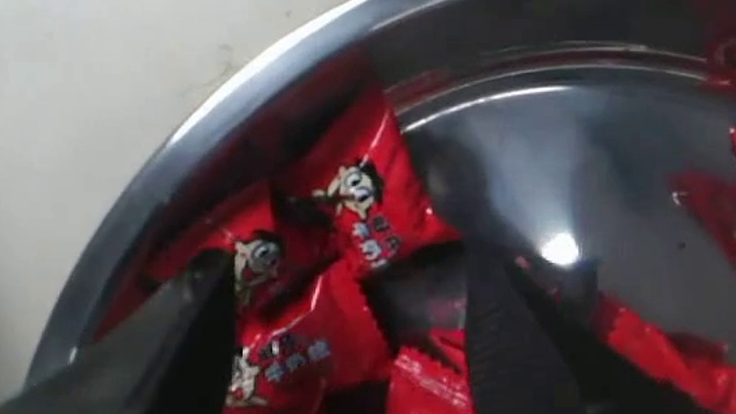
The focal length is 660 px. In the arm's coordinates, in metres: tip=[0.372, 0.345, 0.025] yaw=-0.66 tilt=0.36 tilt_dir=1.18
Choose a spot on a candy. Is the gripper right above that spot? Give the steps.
Candy: pixel (357, 175)
Where the gripper would land: (364, 266)
Error right in the picture: about -0.002 m
Error up in the picture: about 0.020 m
Picture right, in the arm's axes = (cos(yaw), sin(yaw)) = (cos(-0.66), sin(-0.66)) = (0.790, -0.613)
Picture up, in the arm's axes = (-sin(yaw), cos(yaw)) = (0.613, 0.790)
Move = error right * picture right + error up * picture up = -0.002 * (0.790, -0.613) + 0.020 * (0.613, 0.790) = (0.011, 0.017) m
Target = tip + move = (0.372, 0.345) + (0.011, 0.017) = (0.383, 0.362) m
Length of the move = sqrt(0.011^2 + 0.017^2) = 0.02025 m
Lined up (within 0.02 m)? 0.02025 >= 0.02, so no
